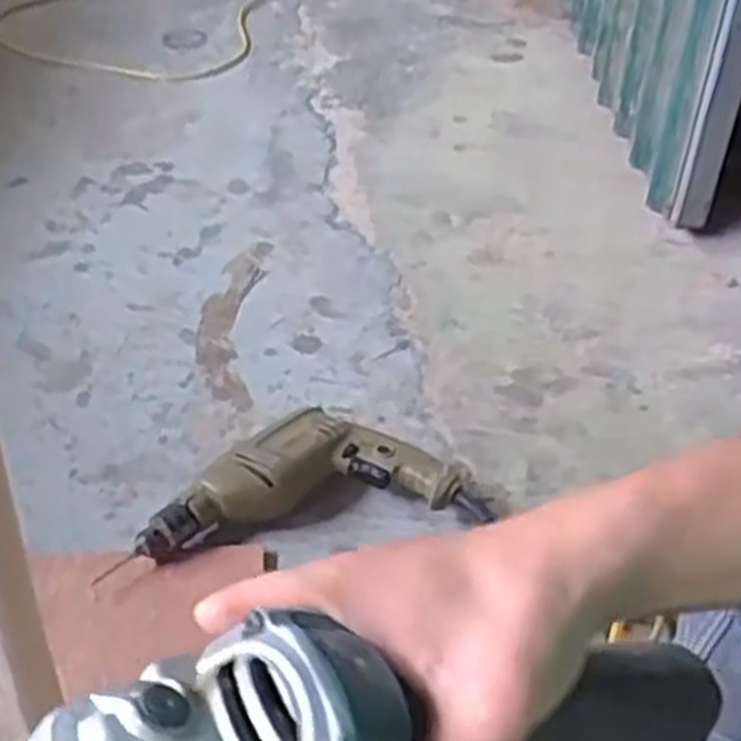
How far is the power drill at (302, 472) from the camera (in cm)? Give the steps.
Opposite edges: (98, 576), (497, 517)
Real span ≈ 40.5 cm
Apparent span = √((497 − 98)² + (576 − 517)²) = 403 px
Focal length ≈ 1010 px
Distance = focal length × real span ÷ apparent span = 1010 × 40.5 ÷ 403 = 101.5 cm
